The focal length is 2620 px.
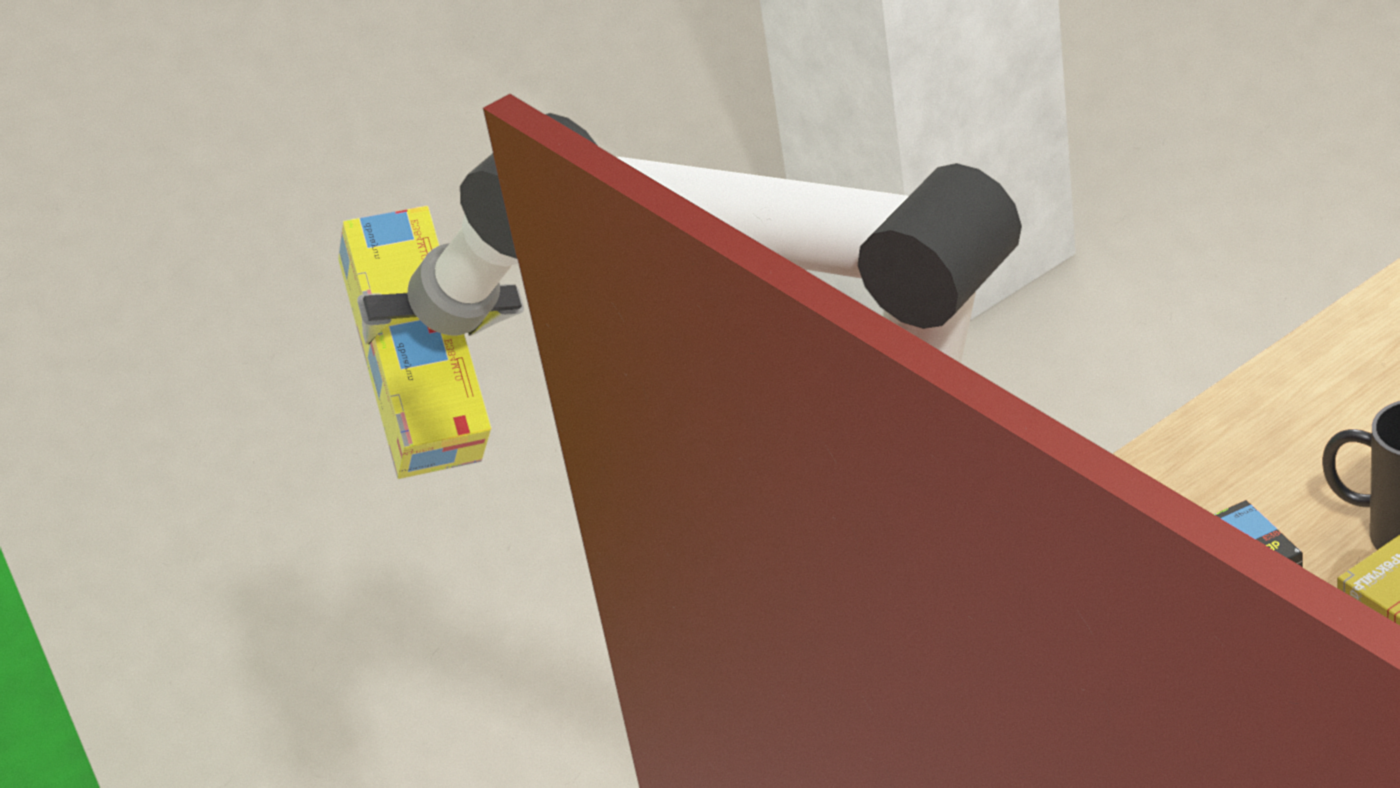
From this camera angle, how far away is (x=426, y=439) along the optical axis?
200.1cm

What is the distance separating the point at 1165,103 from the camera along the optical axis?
395.4 cm

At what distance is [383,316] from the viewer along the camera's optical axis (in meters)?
1.981

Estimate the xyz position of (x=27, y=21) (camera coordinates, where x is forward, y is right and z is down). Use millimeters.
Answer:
(4686, -1202, -666)

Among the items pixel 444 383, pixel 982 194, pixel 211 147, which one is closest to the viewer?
pixel 982 194

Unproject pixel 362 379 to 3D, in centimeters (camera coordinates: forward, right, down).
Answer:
(370.1, -47.6, -2.0)

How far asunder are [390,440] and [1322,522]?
0.717m

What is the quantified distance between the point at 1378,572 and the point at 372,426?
2023mm

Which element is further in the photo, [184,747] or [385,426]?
[184,747]

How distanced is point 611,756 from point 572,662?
17.2 cm

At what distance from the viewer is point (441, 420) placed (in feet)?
6.593

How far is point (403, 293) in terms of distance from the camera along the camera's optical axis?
1997mm

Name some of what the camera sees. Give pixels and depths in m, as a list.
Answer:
- box (411, 352): 2.027 m

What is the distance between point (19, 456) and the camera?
144.73 inches

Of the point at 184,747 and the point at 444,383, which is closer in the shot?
the point at 444,383

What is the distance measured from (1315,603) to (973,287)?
1.790 ft

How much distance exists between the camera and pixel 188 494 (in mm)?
3554

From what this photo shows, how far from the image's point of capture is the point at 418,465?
2.041 meters
